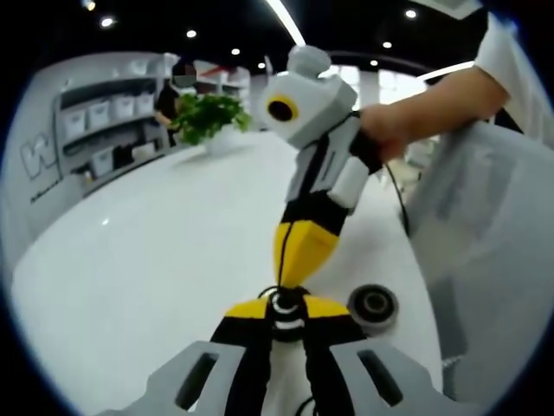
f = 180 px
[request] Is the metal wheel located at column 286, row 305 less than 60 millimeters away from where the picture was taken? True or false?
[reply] False.
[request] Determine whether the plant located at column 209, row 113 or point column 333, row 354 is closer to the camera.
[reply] Point column 333, row 354.
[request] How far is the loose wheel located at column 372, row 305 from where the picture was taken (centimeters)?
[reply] Approx. 10.9 centimeters.
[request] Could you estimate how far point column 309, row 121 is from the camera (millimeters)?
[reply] Approx. 134 millimeters.
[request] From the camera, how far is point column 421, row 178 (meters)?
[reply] Approx. 0.227 meters.
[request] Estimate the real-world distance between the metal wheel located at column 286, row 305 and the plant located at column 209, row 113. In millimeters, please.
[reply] Approx. 728 millimeters.
